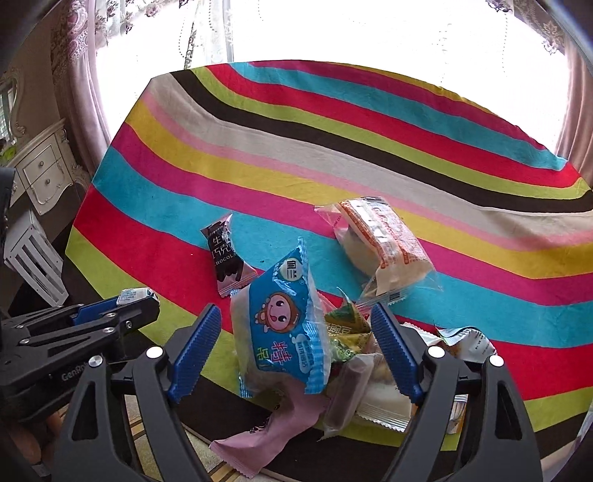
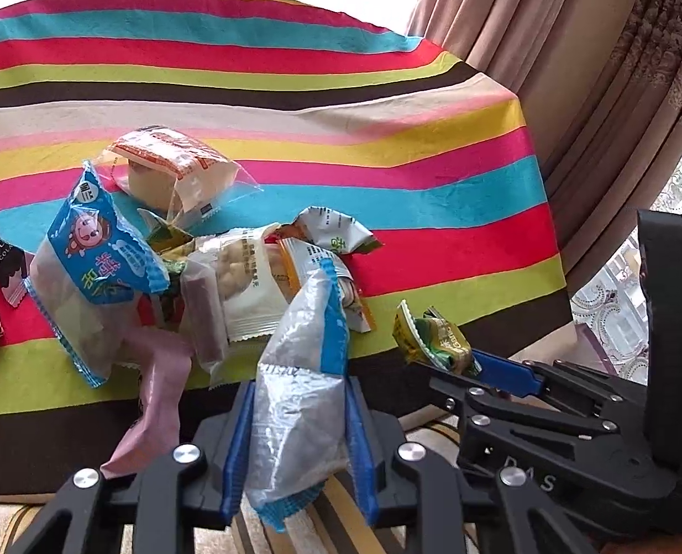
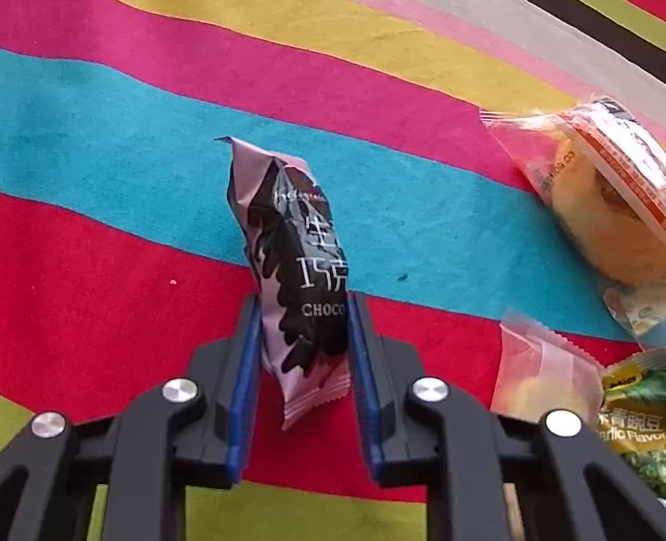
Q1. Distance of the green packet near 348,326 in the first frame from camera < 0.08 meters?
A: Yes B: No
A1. B: No

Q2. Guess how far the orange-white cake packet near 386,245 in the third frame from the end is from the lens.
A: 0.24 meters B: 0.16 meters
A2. B: 0.16 meters

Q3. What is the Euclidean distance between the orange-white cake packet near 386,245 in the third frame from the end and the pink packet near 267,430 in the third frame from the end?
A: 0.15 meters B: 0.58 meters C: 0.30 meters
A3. A: 0.15 meters

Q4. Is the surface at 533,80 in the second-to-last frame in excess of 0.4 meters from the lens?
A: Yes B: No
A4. A: Yes

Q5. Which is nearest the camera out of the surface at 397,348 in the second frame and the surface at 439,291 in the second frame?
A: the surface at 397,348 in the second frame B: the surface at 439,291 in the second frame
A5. A: the surface at 397,348 in the second frame

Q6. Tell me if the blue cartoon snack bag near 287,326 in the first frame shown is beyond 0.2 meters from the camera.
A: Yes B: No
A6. B: No

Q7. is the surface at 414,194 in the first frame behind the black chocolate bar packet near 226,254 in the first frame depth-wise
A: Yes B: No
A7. A: Yes

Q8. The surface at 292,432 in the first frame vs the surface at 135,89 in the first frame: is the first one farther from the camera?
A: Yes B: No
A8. B: No

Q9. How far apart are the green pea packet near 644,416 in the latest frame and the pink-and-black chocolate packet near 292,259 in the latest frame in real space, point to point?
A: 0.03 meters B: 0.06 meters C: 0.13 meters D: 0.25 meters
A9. C: 0.13 meters

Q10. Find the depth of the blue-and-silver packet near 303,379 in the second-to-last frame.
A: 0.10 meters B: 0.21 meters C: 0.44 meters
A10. A: 0.10 meters

